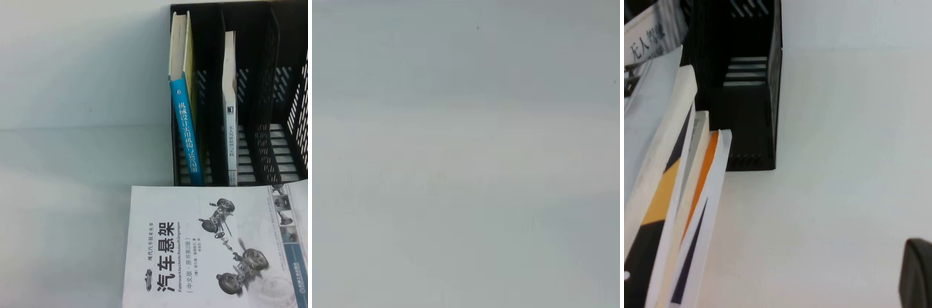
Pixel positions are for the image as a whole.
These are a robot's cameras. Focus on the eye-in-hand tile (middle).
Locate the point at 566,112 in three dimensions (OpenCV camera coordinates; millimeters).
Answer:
(53, -21, 491)

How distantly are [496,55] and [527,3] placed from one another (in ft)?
0.227

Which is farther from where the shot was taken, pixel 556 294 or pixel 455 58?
pixel 455 58

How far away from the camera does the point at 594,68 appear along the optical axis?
1.736 ft

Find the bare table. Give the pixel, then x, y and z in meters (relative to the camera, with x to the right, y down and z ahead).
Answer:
[402,247], at (-0.028, 0.041, 0.398)

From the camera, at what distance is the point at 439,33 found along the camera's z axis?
567 mm

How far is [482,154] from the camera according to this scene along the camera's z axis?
1.507ft

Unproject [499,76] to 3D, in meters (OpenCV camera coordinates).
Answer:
(0.019, -0.044, 0.524)

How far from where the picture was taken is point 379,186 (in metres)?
0.436

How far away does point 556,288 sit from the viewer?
1.236 ft

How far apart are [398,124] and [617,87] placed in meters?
0.123

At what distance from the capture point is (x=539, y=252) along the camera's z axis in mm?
395

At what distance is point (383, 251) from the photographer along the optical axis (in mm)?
396

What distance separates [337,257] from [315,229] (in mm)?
24

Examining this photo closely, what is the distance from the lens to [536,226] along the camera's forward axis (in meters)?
0.411

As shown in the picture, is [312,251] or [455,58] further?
[455,58]

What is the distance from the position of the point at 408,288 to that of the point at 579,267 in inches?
2.90
